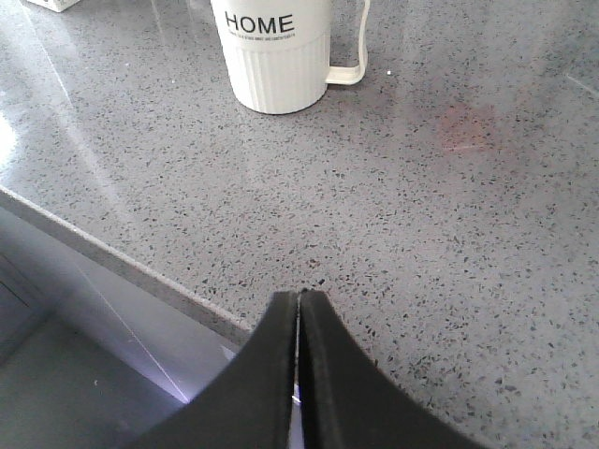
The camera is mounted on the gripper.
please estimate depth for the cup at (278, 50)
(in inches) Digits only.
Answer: 12.1
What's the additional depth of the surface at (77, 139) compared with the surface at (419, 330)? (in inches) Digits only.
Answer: 4.5
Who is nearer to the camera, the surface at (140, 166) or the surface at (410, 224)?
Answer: surface at (410, 224)
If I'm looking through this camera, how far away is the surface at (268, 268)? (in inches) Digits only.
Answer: 10.6
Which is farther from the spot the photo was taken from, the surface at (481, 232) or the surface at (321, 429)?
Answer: surface at (481, 232)
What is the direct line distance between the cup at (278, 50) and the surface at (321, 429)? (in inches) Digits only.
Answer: 11.1
